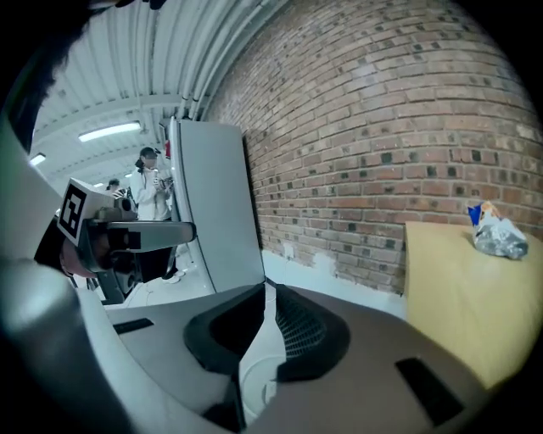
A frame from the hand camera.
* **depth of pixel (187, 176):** 0.735 meters
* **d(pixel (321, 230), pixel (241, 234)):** 0.647 meters
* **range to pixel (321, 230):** 0.701 meters
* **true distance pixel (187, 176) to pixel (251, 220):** 0.611 meters
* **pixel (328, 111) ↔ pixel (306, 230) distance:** 0.666 meters
